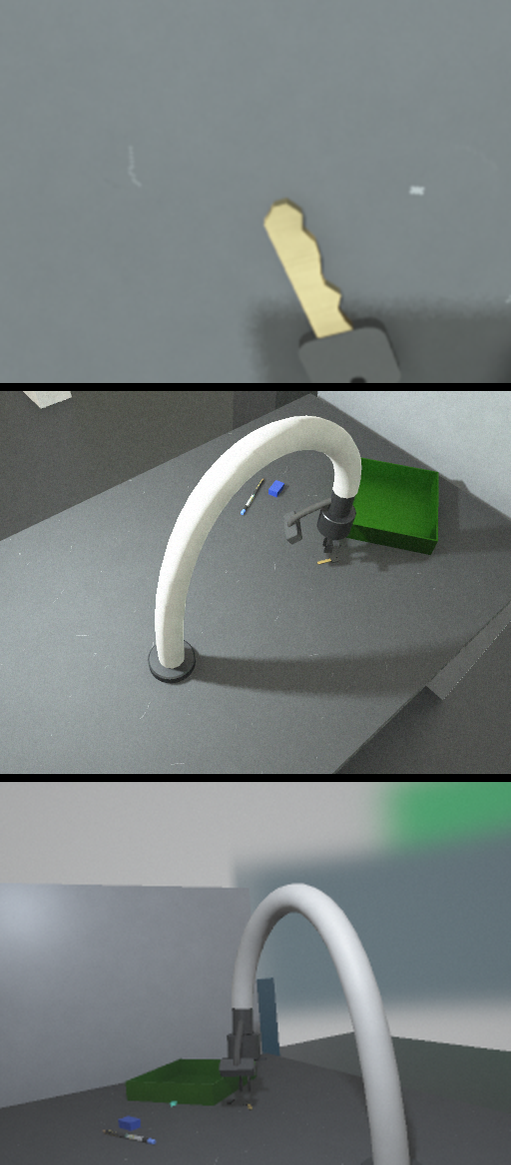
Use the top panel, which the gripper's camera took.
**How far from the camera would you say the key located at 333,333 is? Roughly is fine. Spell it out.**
thirteen centimetres

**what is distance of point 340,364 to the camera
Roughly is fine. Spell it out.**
thirteen centimetres

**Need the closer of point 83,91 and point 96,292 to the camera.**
point 83,91

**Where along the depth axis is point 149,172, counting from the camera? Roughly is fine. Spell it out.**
twelve centimetres

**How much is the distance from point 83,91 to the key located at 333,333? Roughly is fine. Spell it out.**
seven centimetres

